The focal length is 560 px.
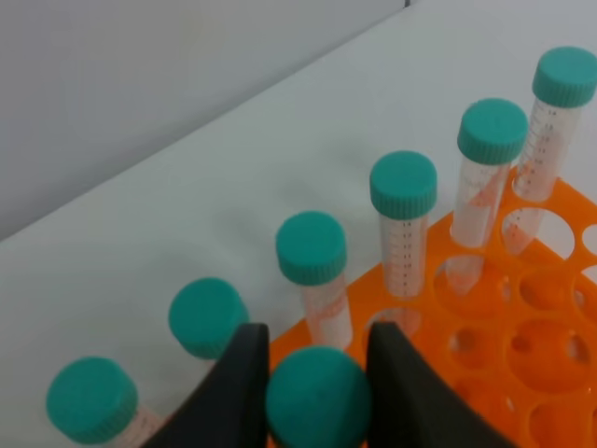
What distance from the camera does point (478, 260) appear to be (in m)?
0.238

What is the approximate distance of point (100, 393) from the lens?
14.6cm

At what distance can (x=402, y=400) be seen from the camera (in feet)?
0.297

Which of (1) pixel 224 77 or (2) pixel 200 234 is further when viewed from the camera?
(1) pixel 224 77

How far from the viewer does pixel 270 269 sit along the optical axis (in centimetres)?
30.0

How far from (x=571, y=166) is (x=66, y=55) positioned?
0.280m

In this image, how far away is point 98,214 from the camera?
33.6 centimetres

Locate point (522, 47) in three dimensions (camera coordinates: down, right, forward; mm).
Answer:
(-121, 147, 383)

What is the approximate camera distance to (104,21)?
0.300 meters

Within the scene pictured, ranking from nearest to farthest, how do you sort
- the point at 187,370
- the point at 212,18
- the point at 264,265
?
1. the point at 187,370
2. the point at 264,265
3. the point at 212,18

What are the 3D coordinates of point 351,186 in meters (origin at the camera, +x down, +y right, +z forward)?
(-0.024, 0.028, 0.328)

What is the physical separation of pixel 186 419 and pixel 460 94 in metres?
0.323

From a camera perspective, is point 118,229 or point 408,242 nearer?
point 408,242

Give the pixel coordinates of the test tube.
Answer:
(317, 401)

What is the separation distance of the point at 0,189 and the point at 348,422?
0.294 m

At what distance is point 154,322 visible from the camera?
28.8cm

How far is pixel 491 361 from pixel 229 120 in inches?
9.06

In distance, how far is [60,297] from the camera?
0.304m
